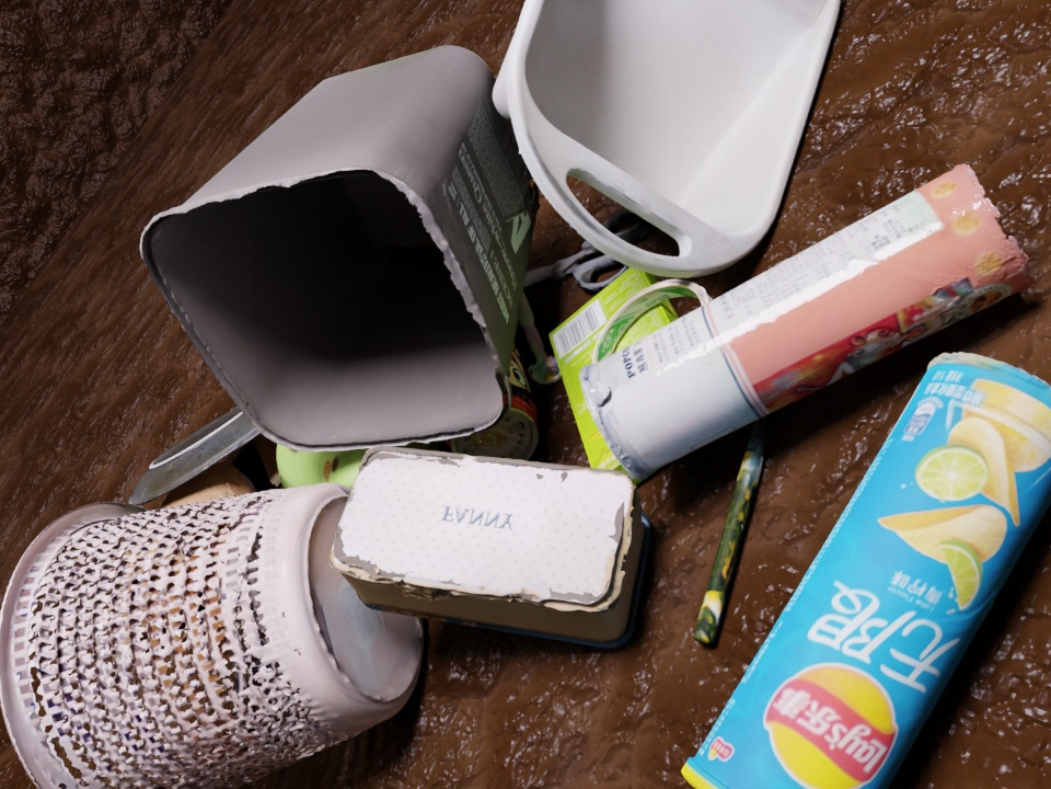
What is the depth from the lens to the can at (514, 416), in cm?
71.1
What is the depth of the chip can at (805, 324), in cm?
51.8
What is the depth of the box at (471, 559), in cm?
56.9
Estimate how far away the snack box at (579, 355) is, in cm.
64.9
